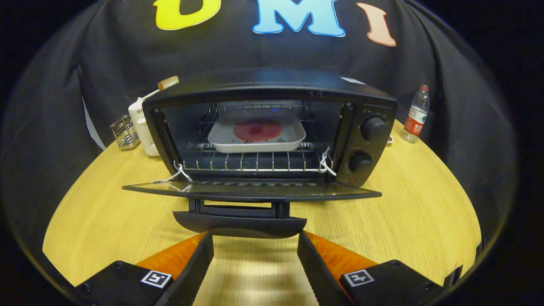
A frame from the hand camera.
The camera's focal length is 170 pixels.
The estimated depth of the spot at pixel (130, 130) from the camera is 16.3 in.
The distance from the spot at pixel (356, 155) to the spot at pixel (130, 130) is 23.7 in.
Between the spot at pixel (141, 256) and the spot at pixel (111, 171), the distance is 11.9 in.
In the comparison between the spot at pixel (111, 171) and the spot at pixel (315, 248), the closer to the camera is the spot at pixel (315, 248).
